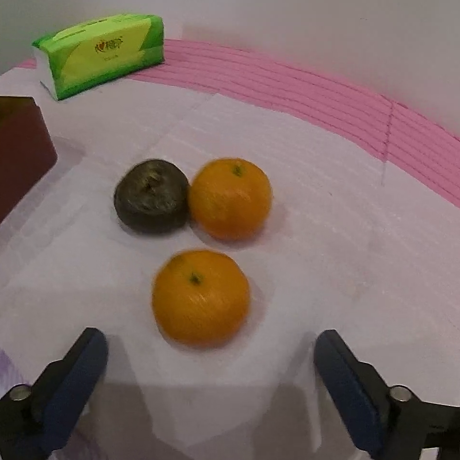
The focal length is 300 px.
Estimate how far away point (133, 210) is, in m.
0.135
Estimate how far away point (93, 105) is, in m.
0.235
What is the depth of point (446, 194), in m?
0.176
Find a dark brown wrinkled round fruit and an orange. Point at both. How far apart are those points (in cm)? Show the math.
Dark brown wrinkled round fruit: at (151, 195), depth ~ 13.6 cm
Orange: at (199, 303), depth ~ 9.7 cm
Gap in the image plane ~ 5.0 cm
Depth gap = 13.6 - 9.7 = 3.9 cm
Straight-line distance = sqrt(gap in the image plane**2 + depth gap**2) = sqrt(5.0**2 + 3.9**2) = 6.3 cm
